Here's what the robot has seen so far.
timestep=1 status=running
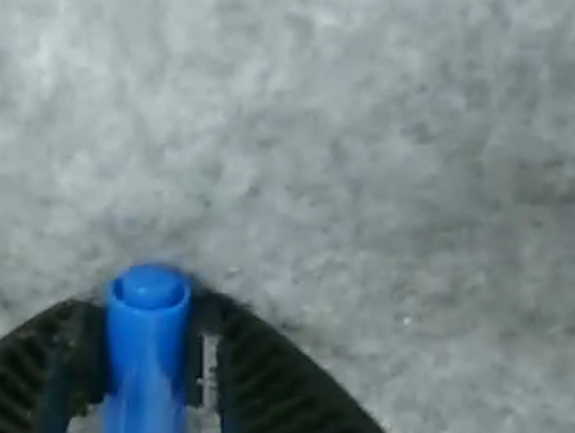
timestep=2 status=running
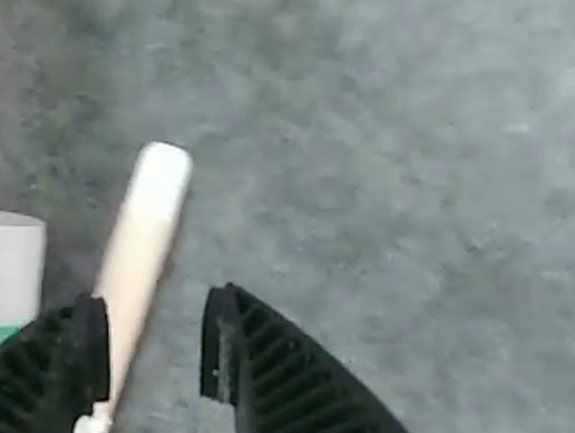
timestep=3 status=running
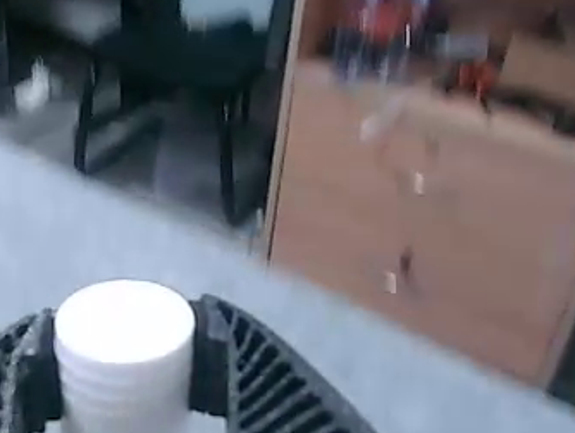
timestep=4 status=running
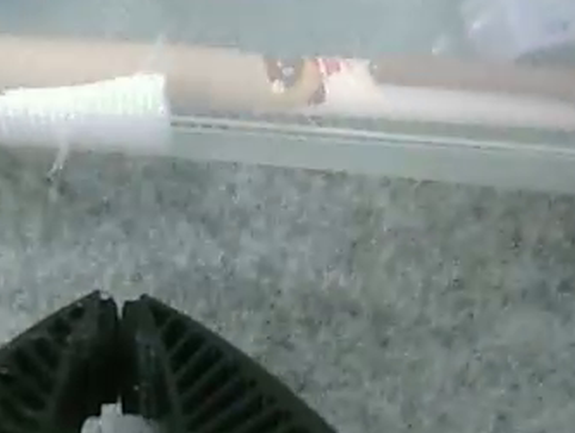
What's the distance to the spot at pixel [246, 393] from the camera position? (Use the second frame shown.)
From the lens, the spot at pixel [246, 393] is about 11.0 centimeters away.
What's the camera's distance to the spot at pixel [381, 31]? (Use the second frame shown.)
The depth of the spot at pixel [381, 31] is 17.8 centimeters.
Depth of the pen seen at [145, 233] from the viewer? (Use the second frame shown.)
From the lens, the pen seen at [145, 233] is about 17.0 centimeters away.
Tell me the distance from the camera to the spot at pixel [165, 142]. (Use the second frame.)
From where the picture was taken, the spot at pixel [165, 142] is about 17.4 centimeters away.
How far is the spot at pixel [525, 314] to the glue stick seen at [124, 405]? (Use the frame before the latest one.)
Going straight from the spot at pixel [525, 314] to the glue stick seen at [124, 405] covers 124.2 centimeters.
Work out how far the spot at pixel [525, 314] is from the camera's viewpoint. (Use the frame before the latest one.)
The distance from the camera to the spot at pixel [525, 314] is 128.3 centimeters.
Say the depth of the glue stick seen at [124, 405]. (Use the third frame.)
The camera sees the glue stick seen at [124, 405] at a depth of 11.4 centimeters.
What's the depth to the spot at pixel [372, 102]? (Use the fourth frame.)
Along the camera's viewing axis, the spot at pixel [372, 102] is 15.1 centimeters out.
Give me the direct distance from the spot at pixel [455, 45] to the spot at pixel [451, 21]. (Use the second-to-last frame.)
From the spot at pixel [455, 45] to the spot at pixel [451, 21] it is 3.9 centimeters.
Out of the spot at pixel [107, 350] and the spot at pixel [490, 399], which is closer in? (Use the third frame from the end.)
When the spot at pixel [107, 350] and the spot at pixel [490, 399] are compared by distance to the camera, the closer is the spot at pixel [107, 350].
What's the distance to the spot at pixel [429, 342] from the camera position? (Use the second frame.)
The spot at pixel [429, 342] is at a depth of 18.7 centimeters.
